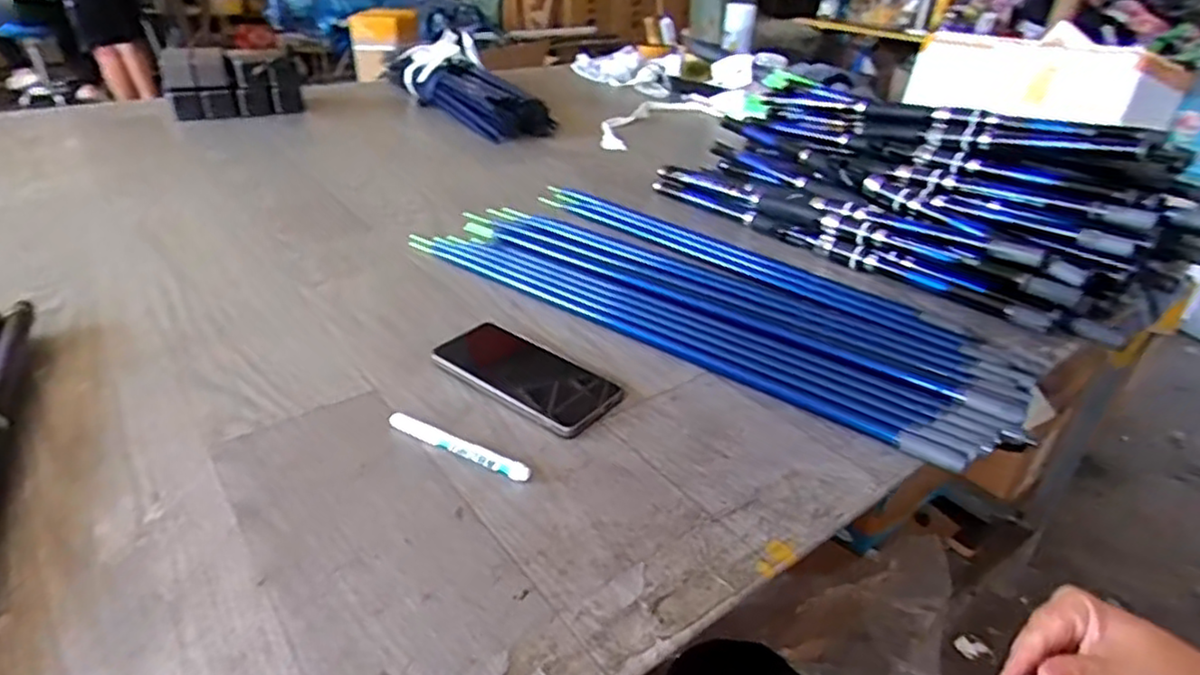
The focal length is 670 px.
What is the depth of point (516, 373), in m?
0.56
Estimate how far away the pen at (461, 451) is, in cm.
49.2
